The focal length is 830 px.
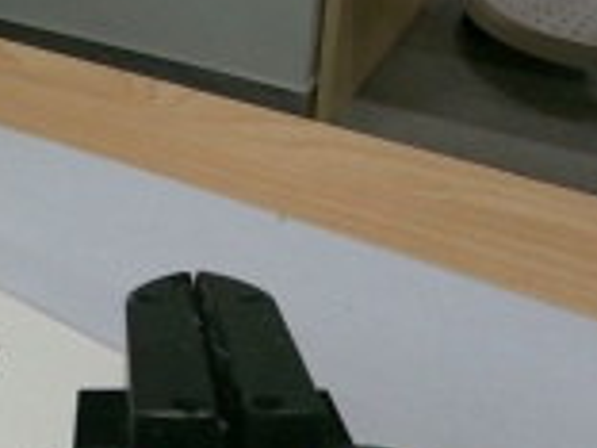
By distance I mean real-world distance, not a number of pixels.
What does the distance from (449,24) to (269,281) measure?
1.73 meters

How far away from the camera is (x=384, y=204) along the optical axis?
0.34 meters

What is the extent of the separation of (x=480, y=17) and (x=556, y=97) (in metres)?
0.23

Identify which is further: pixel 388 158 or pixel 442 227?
pixel 388 158

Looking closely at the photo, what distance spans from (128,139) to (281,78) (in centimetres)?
114.4

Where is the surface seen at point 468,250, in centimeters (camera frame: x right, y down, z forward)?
(6.0, 1.0, 32.2)

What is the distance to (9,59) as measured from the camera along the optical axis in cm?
42.3

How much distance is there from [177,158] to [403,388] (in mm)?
161

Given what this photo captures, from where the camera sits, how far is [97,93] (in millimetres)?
398

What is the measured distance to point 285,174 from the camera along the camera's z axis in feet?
1.16

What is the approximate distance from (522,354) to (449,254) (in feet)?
0.24

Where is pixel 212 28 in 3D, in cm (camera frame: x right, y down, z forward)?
(-15.4, -33.9, 147.8)

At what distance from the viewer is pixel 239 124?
382 mm

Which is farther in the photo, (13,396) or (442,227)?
(442,227)

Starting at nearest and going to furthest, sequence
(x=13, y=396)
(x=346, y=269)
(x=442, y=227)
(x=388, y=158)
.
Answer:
1. (x=13, y=396)
2. (x=346, y=269)
3. (x=442, y=227)
4. (x=388, y=158)

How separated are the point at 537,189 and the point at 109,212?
0.17 metres

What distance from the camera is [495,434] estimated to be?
228 millimetres

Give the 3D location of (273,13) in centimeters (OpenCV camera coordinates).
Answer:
(-4.7, -34.6, 142.5)

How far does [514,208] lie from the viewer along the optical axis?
1.135ft

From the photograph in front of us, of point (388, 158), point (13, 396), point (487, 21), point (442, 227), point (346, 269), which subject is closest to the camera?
point (13, 396)

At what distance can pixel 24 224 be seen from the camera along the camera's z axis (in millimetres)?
281

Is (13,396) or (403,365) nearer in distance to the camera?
(13,396)

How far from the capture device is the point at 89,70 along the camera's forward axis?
1.370 ft
